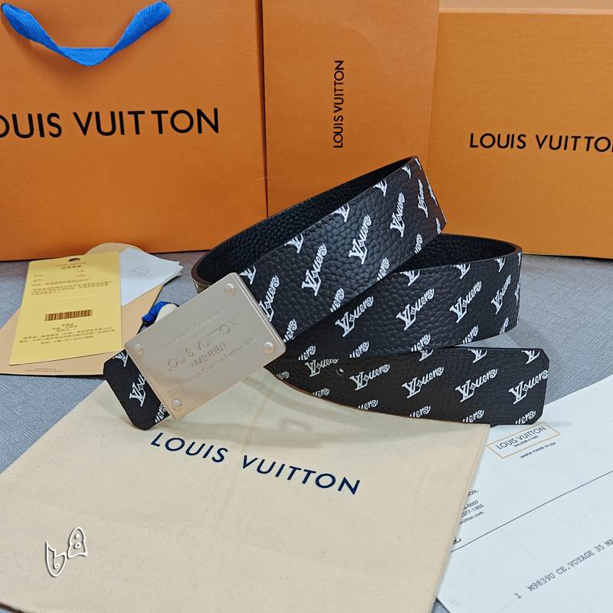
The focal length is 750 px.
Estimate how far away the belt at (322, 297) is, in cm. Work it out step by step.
Endpoints: (103, 366), (549, 363)
Real size: about 24.5 cm
Apparent size = sqrt((549 - 103)^2 + (366 - 363)^2) = 446 px
Distance from the camera = focal length * real size / apparent size = 750 * 24.5 / 446 = 41.2 cm
